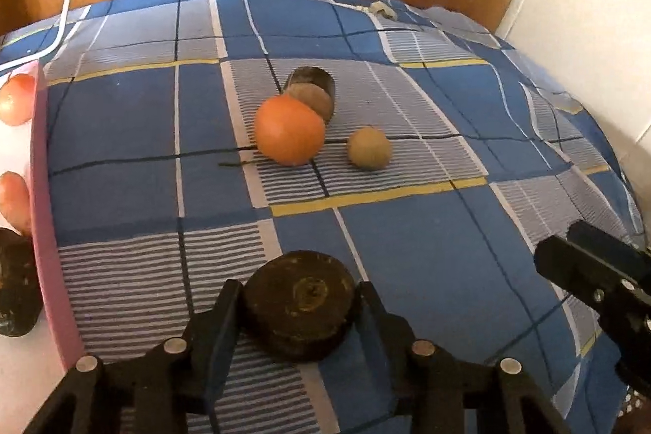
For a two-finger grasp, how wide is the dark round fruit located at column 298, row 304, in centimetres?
About 3.9 centimetres, judging by the image.

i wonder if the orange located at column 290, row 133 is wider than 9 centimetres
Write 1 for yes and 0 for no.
0

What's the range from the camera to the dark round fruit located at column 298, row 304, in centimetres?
Close to 10.1 centimetres.

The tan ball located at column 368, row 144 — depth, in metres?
About 0.169 metres.

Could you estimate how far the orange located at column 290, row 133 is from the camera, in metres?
The camera is 0.151 metres from the orange located at column 290, row 133.

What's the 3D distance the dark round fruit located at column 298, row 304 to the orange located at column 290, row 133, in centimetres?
Looks like 8.6 centimetres.

